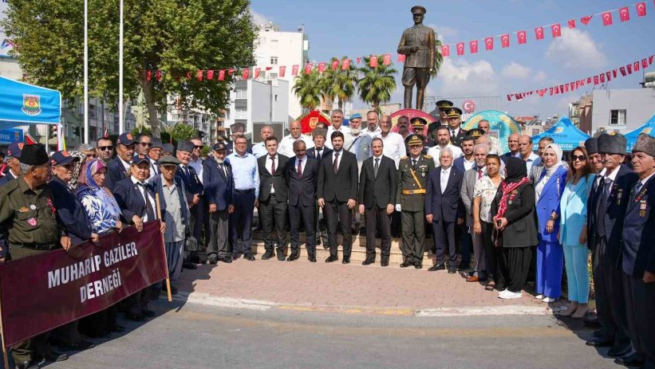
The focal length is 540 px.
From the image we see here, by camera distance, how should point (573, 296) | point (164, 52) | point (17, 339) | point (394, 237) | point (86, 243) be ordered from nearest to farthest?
1. point (17, 339)
2. point (86, 243)
3. point (573, 296)
4. point (394, 237)
5. point (164, 52)

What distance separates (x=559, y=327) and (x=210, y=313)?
14.6ft

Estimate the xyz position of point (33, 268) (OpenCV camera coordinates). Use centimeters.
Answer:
(-277, 80, 510)

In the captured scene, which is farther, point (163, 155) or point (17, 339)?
point (163, 155)

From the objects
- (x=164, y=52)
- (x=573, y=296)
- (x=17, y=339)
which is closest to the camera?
(x=17, y=339)

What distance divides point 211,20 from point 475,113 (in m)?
19.2

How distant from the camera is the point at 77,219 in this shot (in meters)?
5.63

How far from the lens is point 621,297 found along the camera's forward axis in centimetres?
570

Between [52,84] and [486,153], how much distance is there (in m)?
26.2

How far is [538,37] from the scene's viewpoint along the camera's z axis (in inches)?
629

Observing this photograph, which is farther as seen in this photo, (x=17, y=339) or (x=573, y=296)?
(x=573, y=296)

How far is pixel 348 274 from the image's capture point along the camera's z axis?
9.17 m

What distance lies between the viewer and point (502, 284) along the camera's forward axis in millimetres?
8122

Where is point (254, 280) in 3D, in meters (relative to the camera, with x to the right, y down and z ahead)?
(-1.18, 1.55, 8.67)

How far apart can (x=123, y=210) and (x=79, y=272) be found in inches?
51.2

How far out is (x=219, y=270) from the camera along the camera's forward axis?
943 centimetres

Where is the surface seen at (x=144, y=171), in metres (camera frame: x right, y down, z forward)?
(-2.33, -0.16, 6.90)

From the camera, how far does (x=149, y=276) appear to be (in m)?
6.92

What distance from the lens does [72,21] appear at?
27.2 meters

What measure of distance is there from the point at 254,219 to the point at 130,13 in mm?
18674

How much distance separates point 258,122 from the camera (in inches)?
651

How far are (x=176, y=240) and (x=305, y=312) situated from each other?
2.09m
